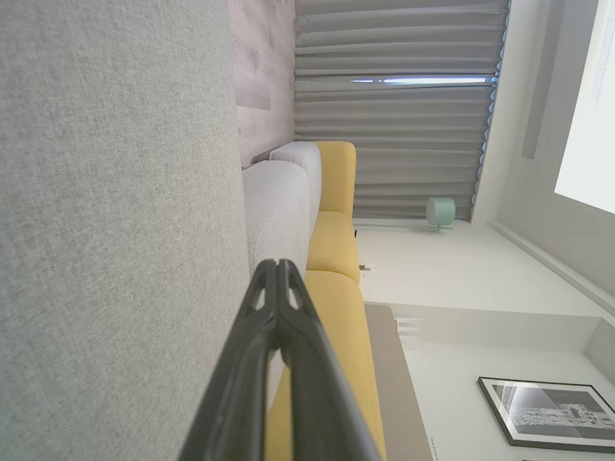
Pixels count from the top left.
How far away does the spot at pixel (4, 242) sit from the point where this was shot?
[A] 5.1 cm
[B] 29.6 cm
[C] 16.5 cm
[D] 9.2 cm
D
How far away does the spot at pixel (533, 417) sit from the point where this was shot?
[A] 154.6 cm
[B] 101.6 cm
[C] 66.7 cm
A
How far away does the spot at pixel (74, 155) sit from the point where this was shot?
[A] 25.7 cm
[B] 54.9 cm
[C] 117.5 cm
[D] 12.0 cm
D
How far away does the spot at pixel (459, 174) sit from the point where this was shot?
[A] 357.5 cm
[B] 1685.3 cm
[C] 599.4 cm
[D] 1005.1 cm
A
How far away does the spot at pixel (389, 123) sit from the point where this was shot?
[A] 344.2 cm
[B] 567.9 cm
A
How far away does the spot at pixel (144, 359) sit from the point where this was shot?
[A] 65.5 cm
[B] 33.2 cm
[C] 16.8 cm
C
